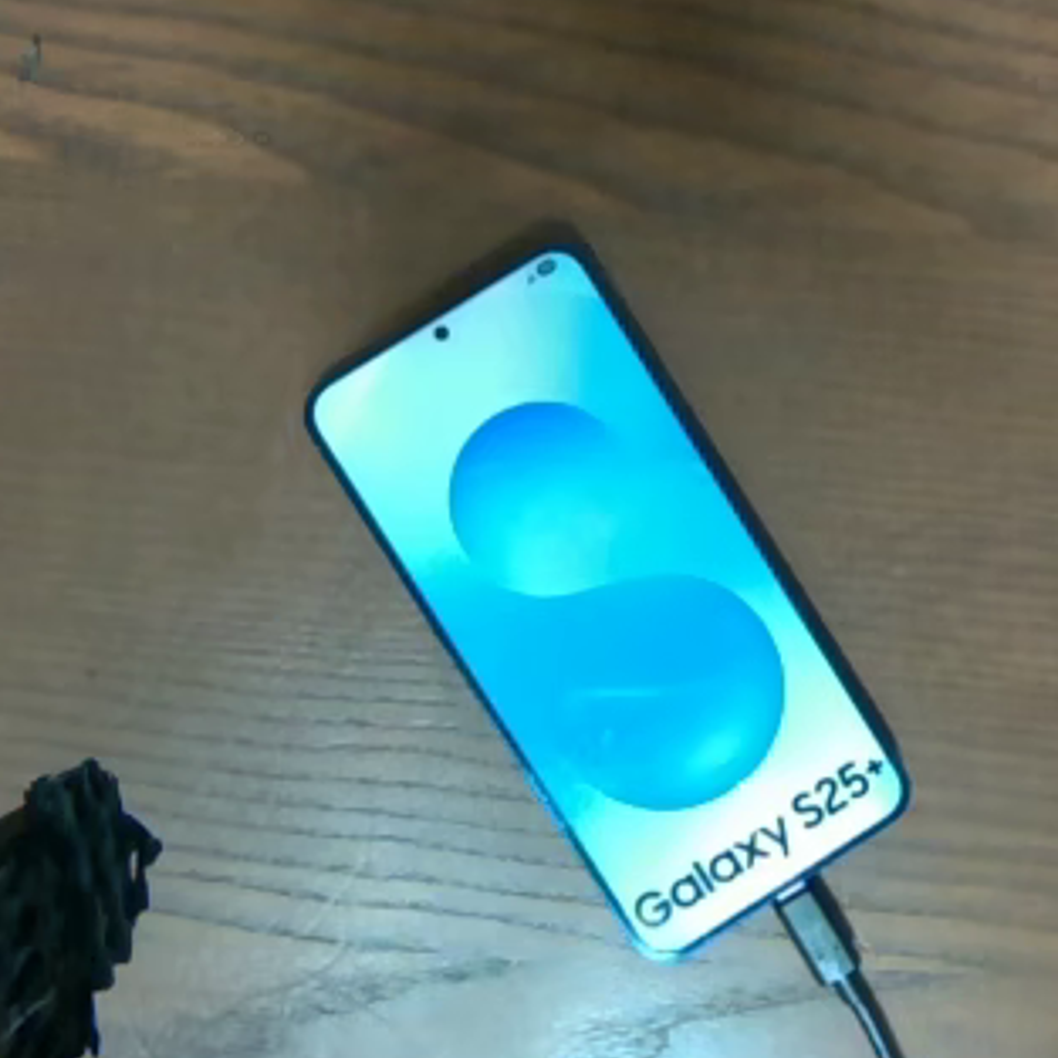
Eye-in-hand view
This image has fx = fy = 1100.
What would a ruler say the phone is, lengthwise?
roughly 15.7 cm
teleop here, will the phone fit between the pads at 4 cm open?
no
Quick one: depth of the phone?
roughly 25.1 cm
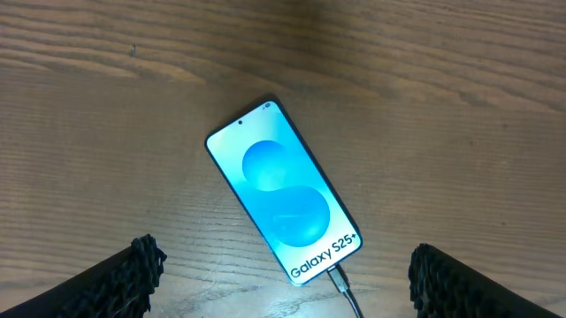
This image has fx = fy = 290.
Quick one: depth of the phone?
roughly 25.1 cm
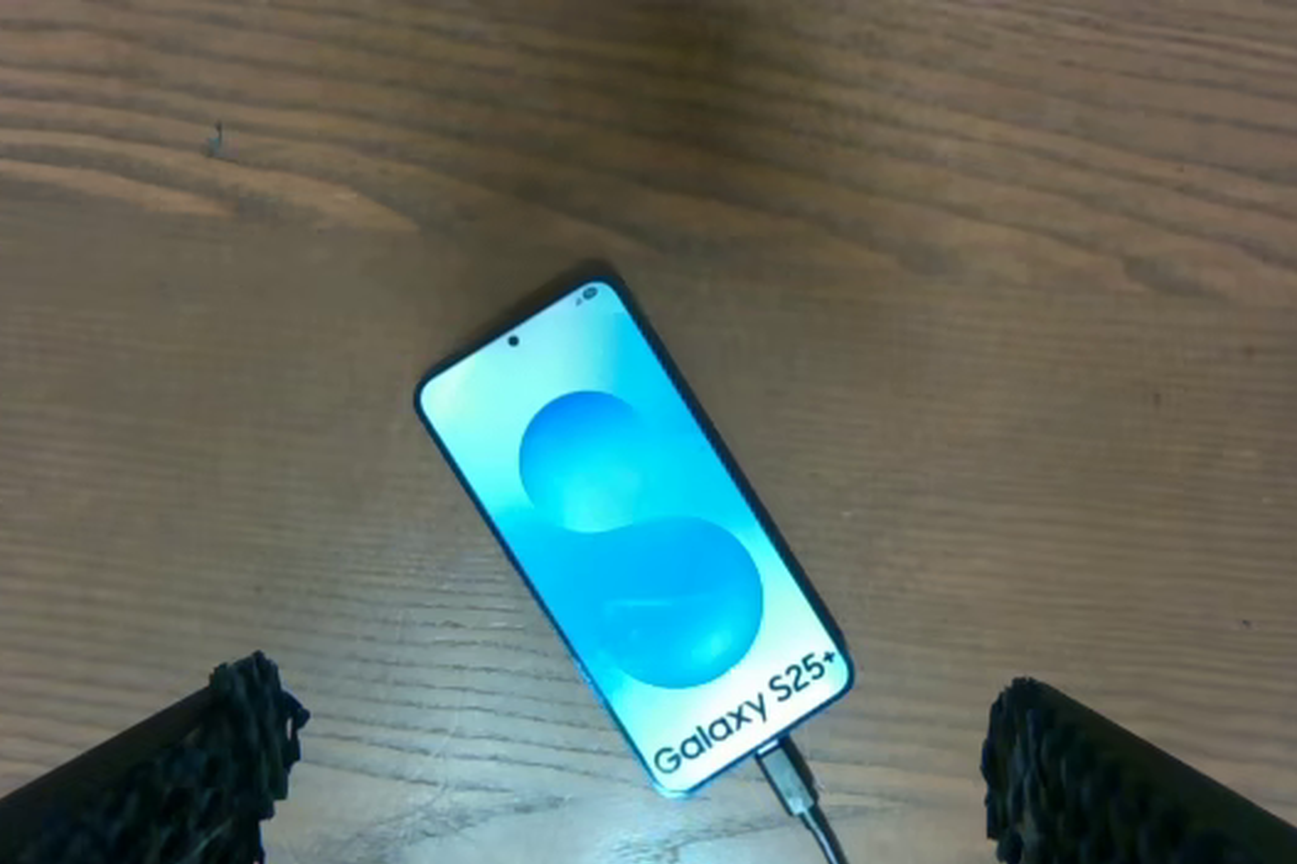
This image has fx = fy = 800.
Quick one: depth of the phone?
roughly 25.1 cm
